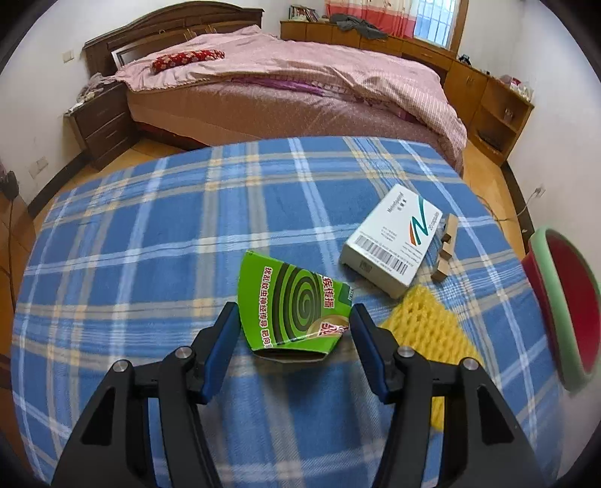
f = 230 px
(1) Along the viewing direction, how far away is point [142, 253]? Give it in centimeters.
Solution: roughly 15.0 cm
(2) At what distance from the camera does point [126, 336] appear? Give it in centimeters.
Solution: roughly 11.3 cm
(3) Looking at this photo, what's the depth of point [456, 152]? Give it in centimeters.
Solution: roughly 52.2 cm
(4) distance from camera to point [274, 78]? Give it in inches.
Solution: roughly 26.5 in
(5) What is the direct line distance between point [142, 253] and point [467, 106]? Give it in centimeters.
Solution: roughly 302.3 cm
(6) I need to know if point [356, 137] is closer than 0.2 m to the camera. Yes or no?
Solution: no
